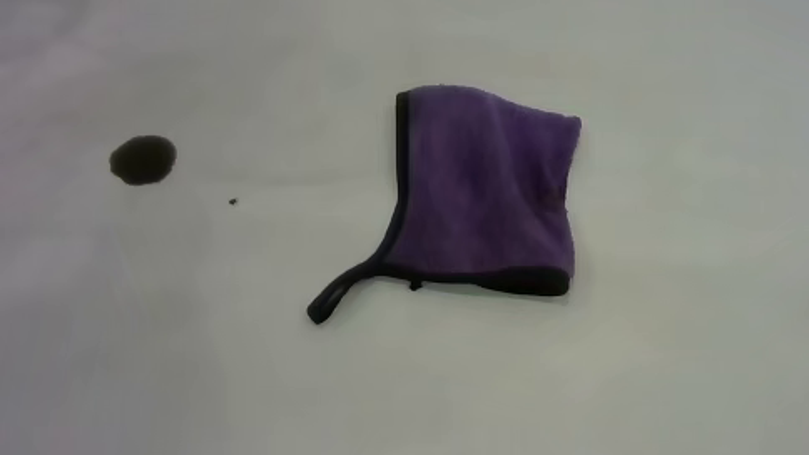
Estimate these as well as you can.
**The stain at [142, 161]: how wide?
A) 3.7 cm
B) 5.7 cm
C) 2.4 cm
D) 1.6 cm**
A

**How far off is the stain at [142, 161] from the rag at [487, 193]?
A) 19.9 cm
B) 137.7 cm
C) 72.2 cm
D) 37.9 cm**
A

